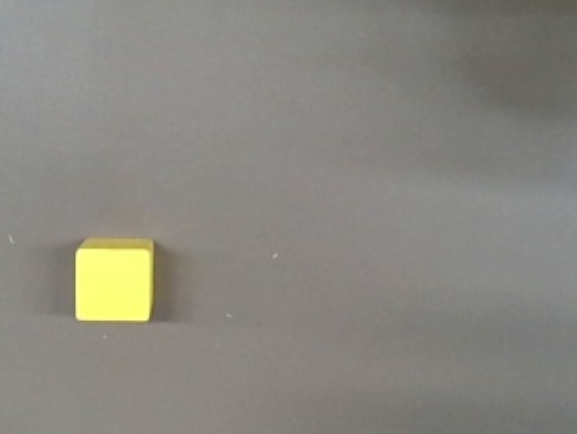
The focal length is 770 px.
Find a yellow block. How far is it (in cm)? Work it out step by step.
Position in the image: (114, 267)
Opposite edges: (114, 239), (114, 321)
Apparent size = 321 - 239 = 82 px
True size ≈ 5.5 cm
Distance = focal length × true size / apparent size = 770 × 5.5 / 82 = 51.6 cm
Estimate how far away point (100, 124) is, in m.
0.549
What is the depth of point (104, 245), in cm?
53.4
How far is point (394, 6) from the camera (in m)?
0.532
